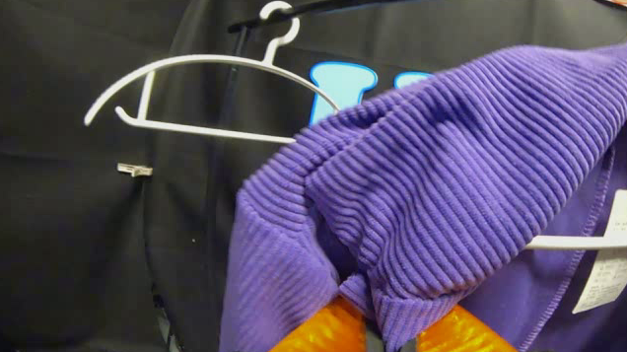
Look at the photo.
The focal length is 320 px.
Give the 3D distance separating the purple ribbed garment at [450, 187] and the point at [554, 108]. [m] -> Straight line: 0.047 m.
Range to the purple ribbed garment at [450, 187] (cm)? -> The depth is 9.1 cm.
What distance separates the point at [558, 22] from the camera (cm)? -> It's 45.0 cm away.
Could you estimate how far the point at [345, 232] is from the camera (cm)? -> The depth is 11.3 cm.
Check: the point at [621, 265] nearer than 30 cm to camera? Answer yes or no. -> Yes
